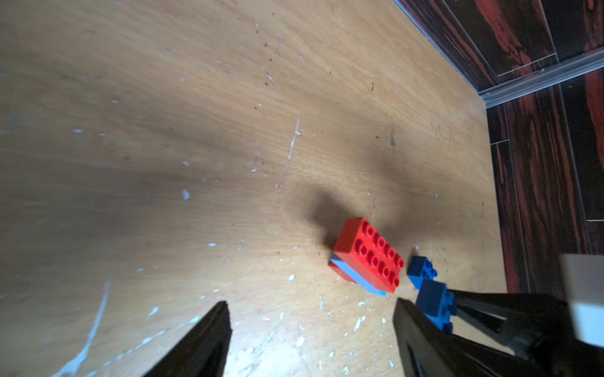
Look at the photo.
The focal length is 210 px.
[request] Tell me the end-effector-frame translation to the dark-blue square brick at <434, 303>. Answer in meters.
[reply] Right by 0.114 meters, then down by 0.084 meters, then forward by 0.065 meters
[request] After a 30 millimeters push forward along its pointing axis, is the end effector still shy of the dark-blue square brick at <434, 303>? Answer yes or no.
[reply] Yes
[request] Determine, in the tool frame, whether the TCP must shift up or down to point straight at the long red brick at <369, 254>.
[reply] Down
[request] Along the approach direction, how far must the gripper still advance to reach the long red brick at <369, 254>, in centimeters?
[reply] 6.8 centimeters
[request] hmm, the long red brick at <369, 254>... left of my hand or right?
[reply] Right
